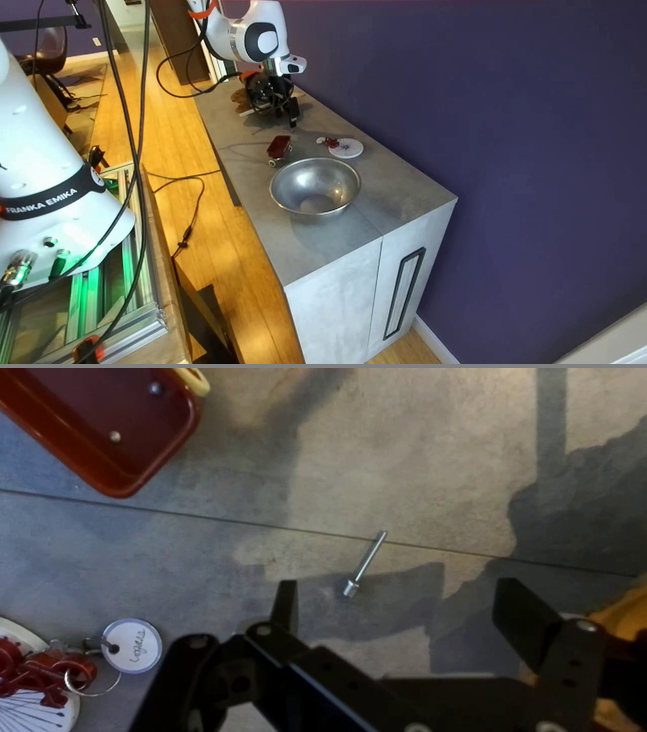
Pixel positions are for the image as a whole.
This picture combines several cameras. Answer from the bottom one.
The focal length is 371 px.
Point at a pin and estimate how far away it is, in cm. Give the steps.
Pixel: (371, 556)
Opposite edges: (346, 597), (382, 531)
Size in pixels = sqrt((382 - 346)**2 + (597 - 531)**2) = 75 px
Real size ~ 3.9 cm
Depth = focal length * real size / size in pixels = 371 * 3.9 / 75 = 19.3 cm
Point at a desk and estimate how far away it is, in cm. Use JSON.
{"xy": [429, 494], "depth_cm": 17.8}
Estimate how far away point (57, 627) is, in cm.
20.0
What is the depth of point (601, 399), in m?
0.163
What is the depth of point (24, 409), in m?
0.125
